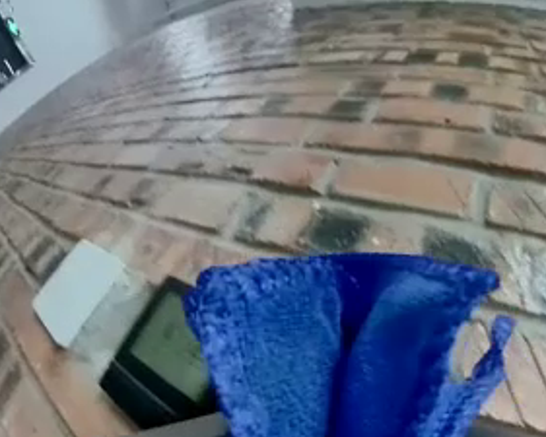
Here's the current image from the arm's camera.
Input: Please give distance of the surface at (267, 212) from the surface at (150, 319).
A. 8 centimeters
B. 12 centimeters
Output: B
Input: how far is the surface at (368, 146) from the surface at (389, 199) in real life
A. 4 centimeters
B. 2 centimeters
C. 7 centimeters
Output: C
Input: How far is the surface at (430, 158) to the surface at (111, 331)?
A. 10 centimeters
B. 17 centimeters
C. 29 centimeters
Output: C
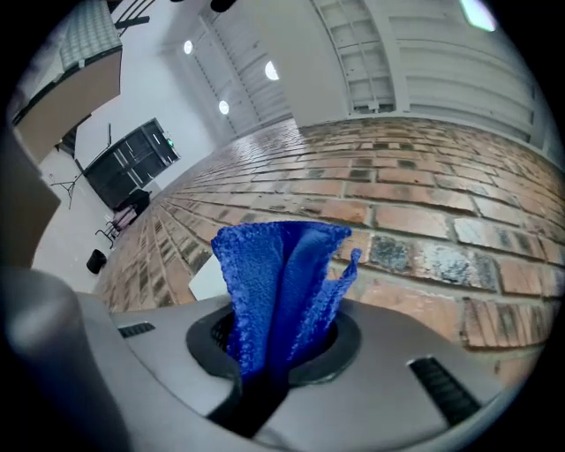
Input: Please give distance of the surface at (344, 257) from the surface at (396, 256).
A. 4 centimeters
B. 6 centimeters
Output: B
Input: how far is the surface at (232, 222) from the surface at (321, 300) in real life
A. 27 centimeters
B. 17 centimeters
C. 11 centimeters
D. 7 centimeters
Output: A
Input: How far is the surface at (168, 169) to the surface at (174, 220)?
A. 256 centimeters
B. 427 centimeters
C. 153 centimeters
Output: B
